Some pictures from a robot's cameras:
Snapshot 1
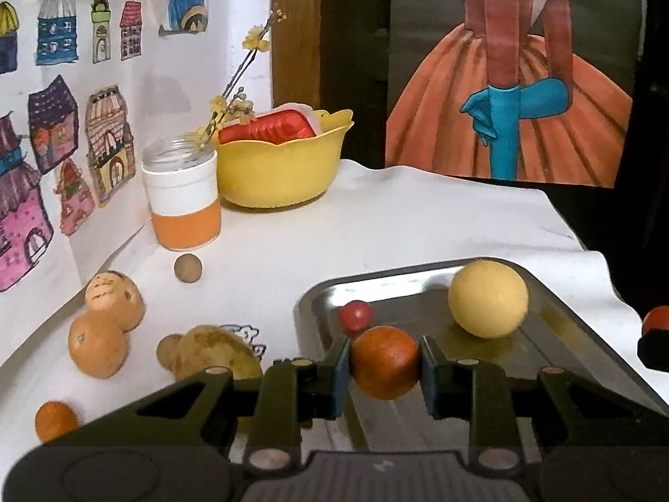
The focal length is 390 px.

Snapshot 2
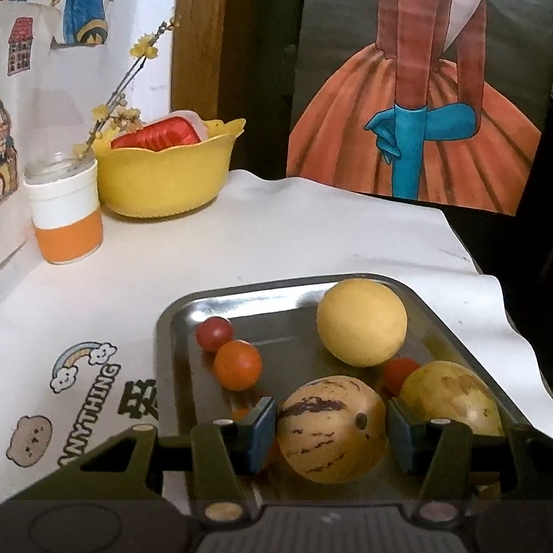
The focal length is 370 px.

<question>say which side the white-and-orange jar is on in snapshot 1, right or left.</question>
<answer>left</answer>
